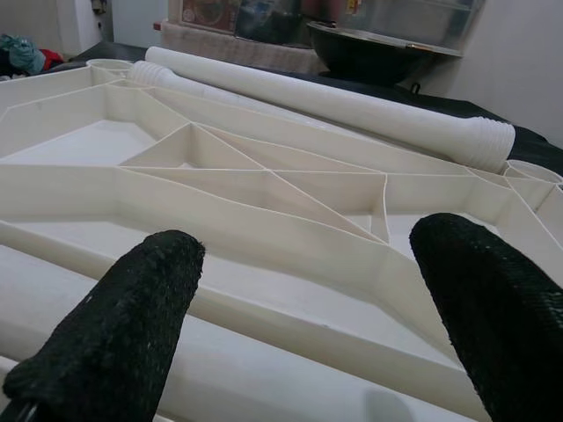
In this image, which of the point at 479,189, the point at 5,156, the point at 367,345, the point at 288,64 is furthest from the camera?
the point at 288,64

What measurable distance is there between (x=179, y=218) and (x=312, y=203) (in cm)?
7.7

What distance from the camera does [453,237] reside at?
8.4 centimetres

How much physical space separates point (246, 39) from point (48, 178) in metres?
1.045

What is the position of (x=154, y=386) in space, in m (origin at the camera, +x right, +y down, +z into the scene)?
(-0.026, 0.035, 0.072)

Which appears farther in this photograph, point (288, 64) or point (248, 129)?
point (288, 64)

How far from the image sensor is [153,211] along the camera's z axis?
7.87 inches

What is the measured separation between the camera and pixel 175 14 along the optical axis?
107.5 cm

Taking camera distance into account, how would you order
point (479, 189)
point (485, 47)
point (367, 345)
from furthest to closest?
point (485, 47) → point (479, 189) → point (367, 345)

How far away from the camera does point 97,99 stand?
34.3 centimetres

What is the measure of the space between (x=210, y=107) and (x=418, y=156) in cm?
21.0

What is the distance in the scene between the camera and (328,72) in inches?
37.94

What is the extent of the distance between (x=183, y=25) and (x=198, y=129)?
950mm

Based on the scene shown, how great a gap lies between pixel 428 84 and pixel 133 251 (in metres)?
1.085

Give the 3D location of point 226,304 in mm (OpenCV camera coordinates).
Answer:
(-26, 41, 155)

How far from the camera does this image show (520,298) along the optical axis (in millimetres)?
63

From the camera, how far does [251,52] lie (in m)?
1.111

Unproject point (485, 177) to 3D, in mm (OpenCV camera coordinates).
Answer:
(186, -32, 331)

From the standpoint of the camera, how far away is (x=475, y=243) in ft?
0.254

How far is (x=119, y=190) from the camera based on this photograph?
0.198 m

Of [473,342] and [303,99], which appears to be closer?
[473,342]

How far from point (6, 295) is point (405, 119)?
0.338 meters

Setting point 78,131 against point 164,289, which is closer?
point 164,289
